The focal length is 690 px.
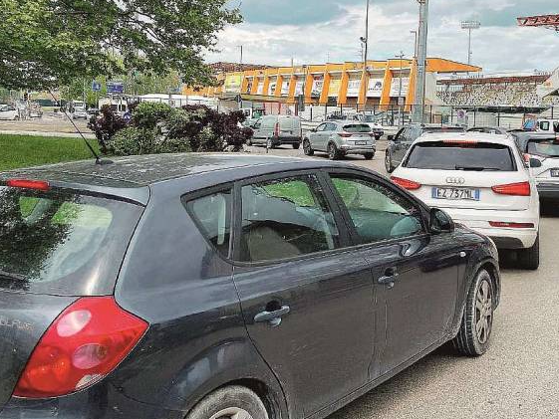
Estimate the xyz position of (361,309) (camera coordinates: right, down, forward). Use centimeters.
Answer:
(43, 53, 361)

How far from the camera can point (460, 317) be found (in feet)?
15.9

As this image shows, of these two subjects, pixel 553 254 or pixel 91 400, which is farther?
pixel 553 254

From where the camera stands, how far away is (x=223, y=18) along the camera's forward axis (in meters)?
20.1

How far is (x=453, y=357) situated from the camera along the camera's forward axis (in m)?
5.11

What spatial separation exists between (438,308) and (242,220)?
1896 millimetres

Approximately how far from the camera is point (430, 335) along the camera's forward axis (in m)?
4.43

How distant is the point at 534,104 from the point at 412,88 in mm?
13120

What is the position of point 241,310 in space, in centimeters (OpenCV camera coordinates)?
(-16, 42, 288)

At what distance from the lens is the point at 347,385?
359cm

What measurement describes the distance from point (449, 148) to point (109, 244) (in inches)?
245

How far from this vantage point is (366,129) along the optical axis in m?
29.4

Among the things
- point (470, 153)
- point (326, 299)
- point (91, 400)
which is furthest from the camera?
point (470, 153)

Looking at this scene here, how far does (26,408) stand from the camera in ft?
7.97

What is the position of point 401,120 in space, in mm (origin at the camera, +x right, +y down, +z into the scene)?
(10272, -7496, 57762)

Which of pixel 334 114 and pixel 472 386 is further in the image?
pixel 334 114

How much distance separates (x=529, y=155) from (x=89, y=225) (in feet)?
38.0

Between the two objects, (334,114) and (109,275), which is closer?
(109,275)

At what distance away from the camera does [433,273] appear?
437cm

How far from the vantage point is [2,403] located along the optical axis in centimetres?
248

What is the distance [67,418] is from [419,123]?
23.2m

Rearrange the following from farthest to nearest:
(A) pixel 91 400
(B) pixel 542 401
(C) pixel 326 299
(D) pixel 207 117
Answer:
(D) pixel 207 117 > (B) pixel 542 401 > (C) pixel 326 299 > (A) pixel 91 400

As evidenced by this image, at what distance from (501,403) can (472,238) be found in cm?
128
